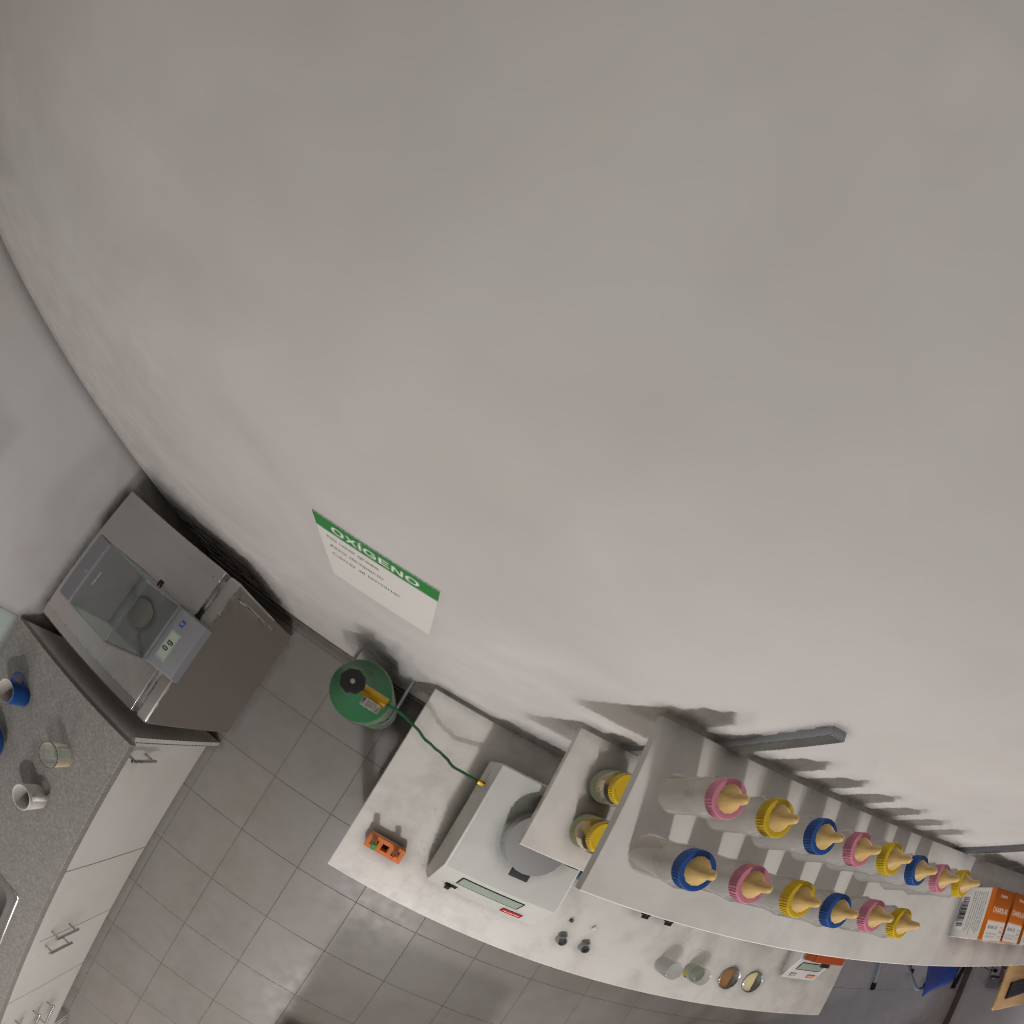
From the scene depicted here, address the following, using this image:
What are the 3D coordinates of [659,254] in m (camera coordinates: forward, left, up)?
(0.180, -0.060, 0.104)

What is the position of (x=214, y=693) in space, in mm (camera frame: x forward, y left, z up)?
(1533, 1083, -661)

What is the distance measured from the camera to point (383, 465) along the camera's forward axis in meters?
0.451

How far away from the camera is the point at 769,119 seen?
115mm

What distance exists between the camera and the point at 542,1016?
152.1cm

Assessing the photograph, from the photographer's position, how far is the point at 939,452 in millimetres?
169

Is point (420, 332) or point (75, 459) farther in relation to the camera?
point (75, 459)

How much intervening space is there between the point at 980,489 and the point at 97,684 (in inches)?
80.34

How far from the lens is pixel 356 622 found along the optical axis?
4.098 ft

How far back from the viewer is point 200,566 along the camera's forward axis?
1374 mm

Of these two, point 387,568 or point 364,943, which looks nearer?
point 387,568

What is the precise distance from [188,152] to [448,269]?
22.7 cm

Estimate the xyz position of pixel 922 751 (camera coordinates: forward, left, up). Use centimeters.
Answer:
(36.9, -43.9, -25.6)

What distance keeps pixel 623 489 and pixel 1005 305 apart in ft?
0.780

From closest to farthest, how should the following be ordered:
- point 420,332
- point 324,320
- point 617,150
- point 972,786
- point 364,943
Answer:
1. point 617,150
2. point 420,332
3. point 324,320
4. point 972,786
5. point 364,943

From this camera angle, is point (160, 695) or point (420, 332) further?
point (160, 695)

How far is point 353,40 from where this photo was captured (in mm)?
145

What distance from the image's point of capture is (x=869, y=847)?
1.366 feet

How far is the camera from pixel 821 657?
34.0cm

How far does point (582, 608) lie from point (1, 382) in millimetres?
1413

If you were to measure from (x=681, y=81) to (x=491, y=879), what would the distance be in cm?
136.5

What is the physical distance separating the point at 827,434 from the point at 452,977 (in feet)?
8.395

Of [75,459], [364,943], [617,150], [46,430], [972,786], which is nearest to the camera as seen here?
[617,150]
